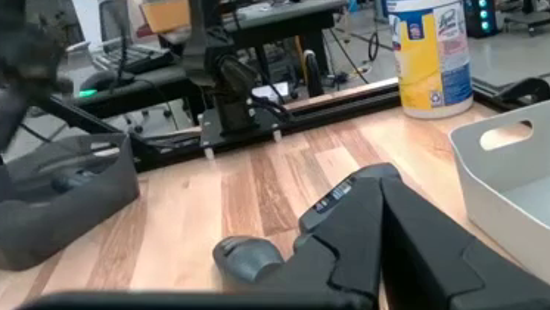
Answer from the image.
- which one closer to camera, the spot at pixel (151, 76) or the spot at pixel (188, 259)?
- The spot at pixel (188, 259)
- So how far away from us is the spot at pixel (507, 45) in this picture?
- 353.0 cm
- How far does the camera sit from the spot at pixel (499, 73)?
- 302.6 cm
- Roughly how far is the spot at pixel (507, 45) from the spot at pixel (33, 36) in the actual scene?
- 373.4 cm
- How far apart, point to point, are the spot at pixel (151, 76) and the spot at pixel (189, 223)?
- 65.0 cm
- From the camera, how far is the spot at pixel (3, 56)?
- 52.7 cm
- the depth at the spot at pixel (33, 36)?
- 53.4 cm
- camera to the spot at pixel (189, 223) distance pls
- 55.9 cm
